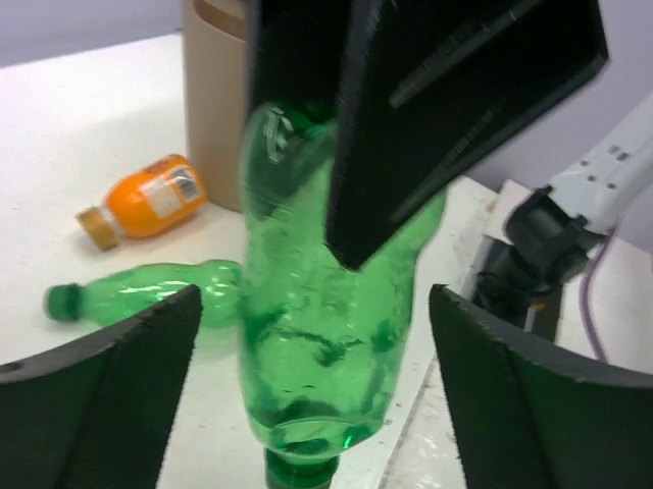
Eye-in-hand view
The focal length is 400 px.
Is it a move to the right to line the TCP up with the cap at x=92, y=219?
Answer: No.
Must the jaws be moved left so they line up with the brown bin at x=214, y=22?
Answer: Yes.
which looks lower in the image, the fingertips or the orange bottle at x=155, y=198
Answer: The fingertips.
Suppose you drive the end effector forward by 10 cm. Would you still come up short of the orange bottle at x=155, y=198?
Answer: Yes.
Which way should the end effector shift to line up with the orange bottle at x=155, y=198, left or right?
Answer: Left.
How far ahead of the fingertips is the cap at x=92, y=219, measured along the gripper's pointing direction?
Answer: About 19.1 cm.
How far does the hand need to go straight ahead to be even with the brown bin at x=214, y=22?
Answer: About 28.3 cm.
